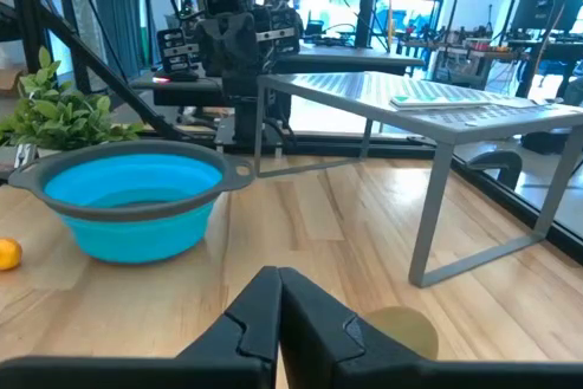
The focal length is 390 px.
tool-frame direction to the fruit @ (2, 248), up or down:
down
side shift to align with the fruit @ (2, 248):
left 24 cm
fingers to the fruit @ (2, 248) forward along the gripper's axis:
23 cm
